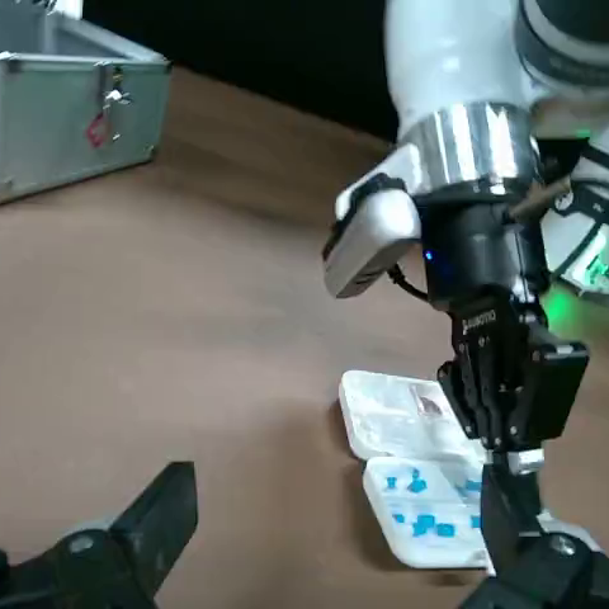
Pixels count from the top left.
[request] Do I correct left or right to get aligned with the metal case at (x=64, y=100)?
[reply] left
[request] Project the fingertip-to-metal case vector onto the approach axis: how long is it? Round it.
[reply] 28 cm
